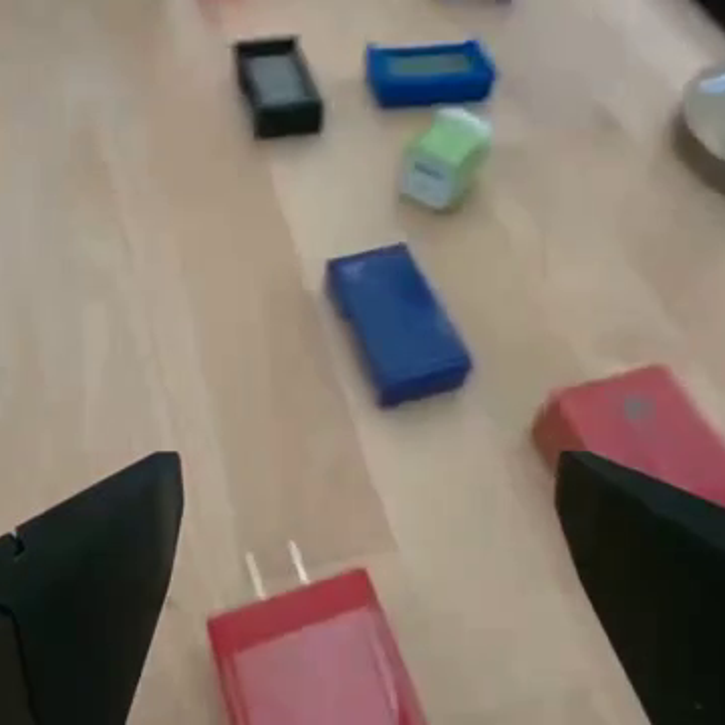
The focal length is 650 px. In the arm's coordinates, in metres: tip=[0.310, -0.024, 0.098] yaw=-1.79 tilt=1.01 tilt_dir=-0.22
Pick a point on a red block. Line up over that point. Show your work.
Red block: pixel (305, 645)
Where the gripper would land: (345, 605)
Error right in the picture ≈ -0.010 m
Error up in the picture ≈ -0.009 m
Picture right, in the arm's axes = (cos(yaw), sin(yaw)) = (cos(-1.79), sin(-1.79)) = (-0.217, -0.976)
Picture up, in the arm's axes = (-sin(yaw), cos(yaw)) = (0.976, -0.217)
Move = error right * picture right + error up * picture up = -0.010 * (-0.217, -0.976) + (-0.009) * (0.976, -0.217) = (-0.007, 0.012) m
Target = tip + move = (0.310, -0.024) + (-0.007, 0.012) = (0.303, -0.012) m
Length of the move = sqrt((-0.007)^2 + 0.012^2) = 0.014 m
Already lined up (within 0.02 m)? 0.014 < 0.02, so yes
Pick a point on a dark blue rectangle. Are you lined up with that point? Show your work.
Dark blue rectangle: pixel (415, 359)
Where the gripper would land: (345, 605)
Error right in the picture ≈ 0.027 m
Error up in the picture ≈ 0.086 m
Picture right, in the arm's axes = (cos(yaw), sin(yaw)) = (cos(-1.79), sin(-1.79)) = (-0.217, -0.976)
Picture up, in the arm's axes = (-sin(yaw), cos(yaw)) = (0.976, -0.217)
Move = error right * picture right + error up * picture up = 0.027 * (-0.217, -0.976) + 0.086 * (0.976, -0.217) = (0.078, -0.045) m
Target = tip + move = (0.310, -0.024) + (0.078, -0.045) = (0.388, -0.069) m
Length of the move = sqrt(0.078^2 + (-0.045)^2) = 0.090 m
Lined up (within 0.02 m)? 0.090 >= 0.02, so no
